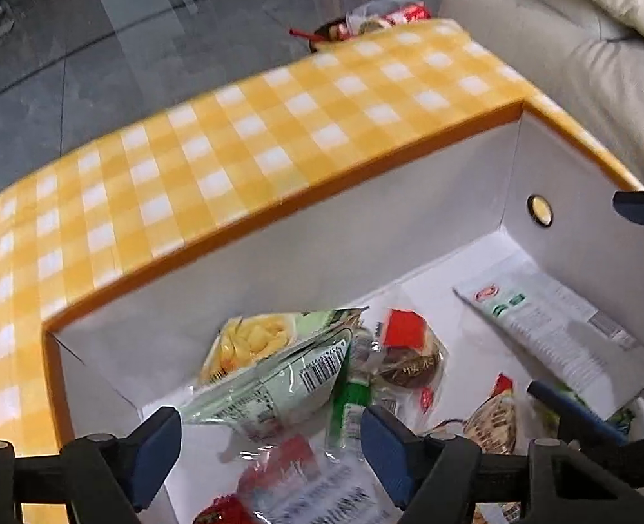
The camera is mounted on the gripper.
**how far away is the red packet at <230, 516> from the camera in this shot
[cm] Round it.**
22

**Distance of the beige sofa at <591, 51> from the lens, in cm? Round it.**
54

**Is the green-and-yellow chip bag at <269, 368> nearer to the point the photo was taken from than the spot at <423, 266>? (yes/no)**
yes

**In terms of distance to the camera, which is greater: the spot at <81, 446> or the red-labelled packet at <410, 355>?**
red-labelled packet at <410, 355>

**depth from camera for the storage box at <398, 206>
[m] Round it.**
0.27

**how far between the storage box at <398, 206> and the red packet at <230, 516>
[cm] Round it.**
19

